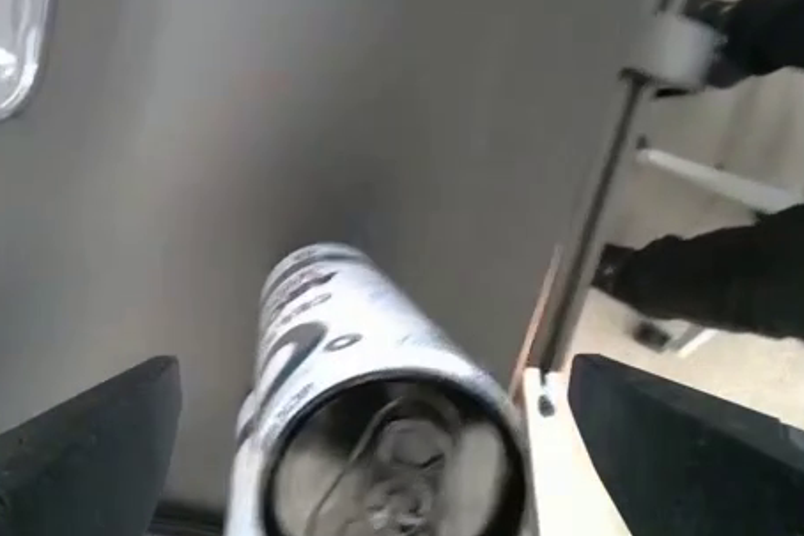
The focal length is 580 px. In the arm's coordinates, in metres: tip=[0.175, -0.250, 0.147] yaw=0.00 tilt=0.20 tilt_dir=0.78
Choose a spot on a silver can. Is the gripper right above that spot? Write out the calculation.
Silver can: at (381, 444)
Going straight down, the gripper lands at: (374, 382)
Offset right in the image ≈ 0.000 m
Offset up in the image ≈ -0.009 m
Image right, in the arm's axes = (cos(yaw), sin(yaw)) = (cos(0.00), sin(0.00)) = (1.000, 0.000)
Image up, in the arm's axes = (-sin(yaw), cos(yaw)) = (0.000, 1.000)
Move = offset right × image right + offset up × image up = 0.000 × (1.000, 0.000) + (-0.009) × (0.000, 1.000) = (0.000, -0.009) m
New position = tip + move = (0.175, -0.250) + (0.000, -0.009) = (0.175, -0.259) m
Length of the move = √(0.000² + (-0.009)²) = 0.009 m
Lined up (within 0.02 m)? 0.009 < 0.02, so yes
